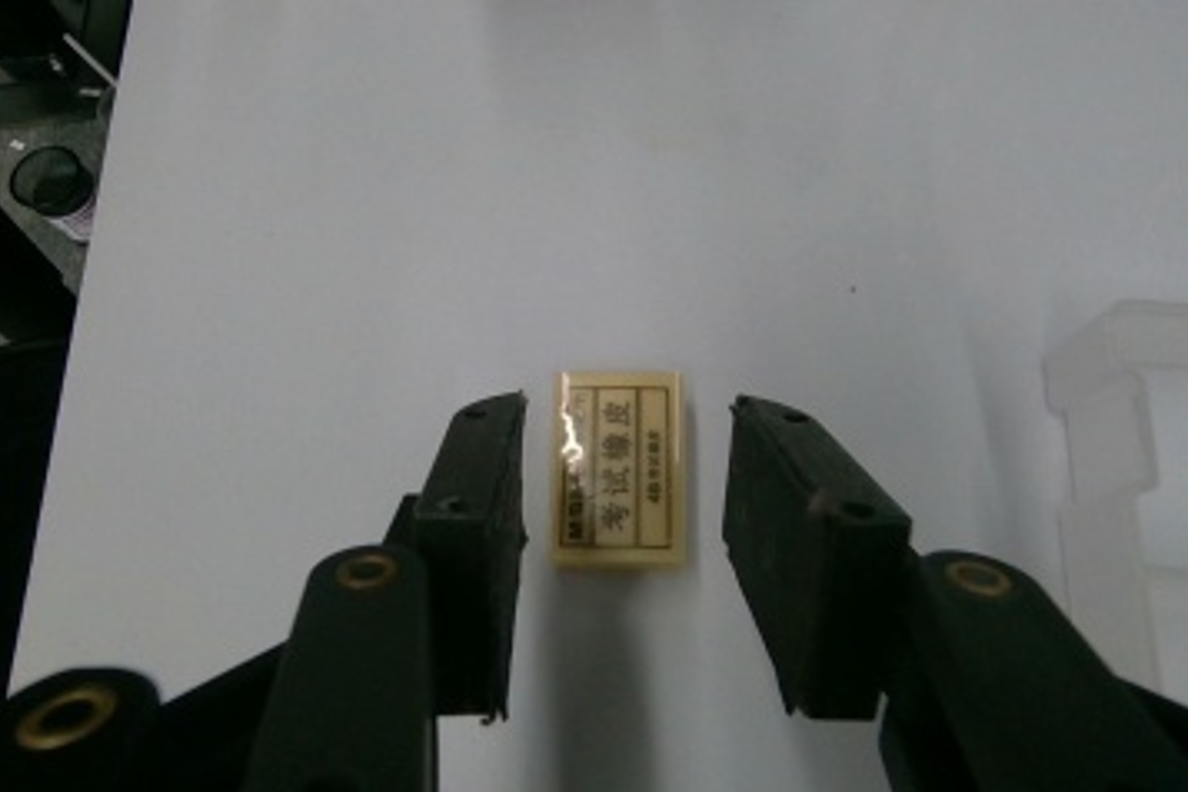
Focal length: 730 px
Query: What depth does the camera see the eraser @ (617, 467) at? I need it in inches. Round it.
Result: 5
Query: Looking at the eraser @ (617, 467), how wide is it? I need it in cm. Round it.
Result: 2
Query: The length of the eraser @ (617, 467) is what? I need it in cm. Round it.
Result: 3
